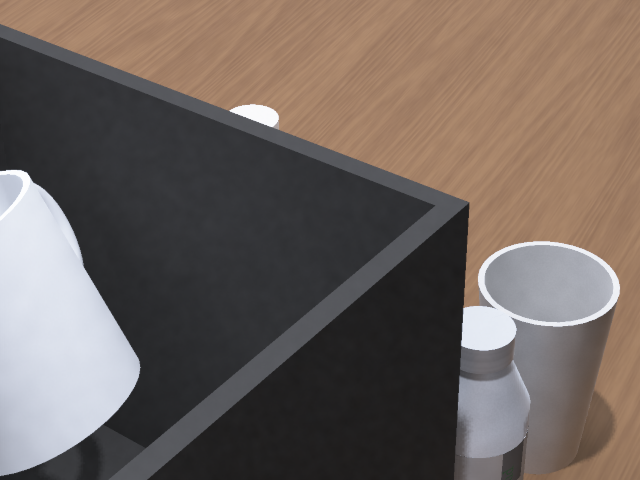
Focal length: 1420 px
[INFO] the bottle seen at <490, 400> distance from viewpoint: 61 cm
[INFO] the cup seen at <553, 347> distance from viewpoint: 66 cm
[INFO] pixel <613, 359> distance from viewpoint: 79 cm
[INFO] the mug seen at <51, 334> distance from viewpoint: 54 cm
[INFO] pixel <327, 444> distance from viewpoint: 50 cm
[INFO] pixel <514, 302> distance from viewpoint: 72 cm
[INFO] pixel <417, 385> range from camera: 54 cm
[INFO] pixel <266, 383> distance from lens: 45 cm
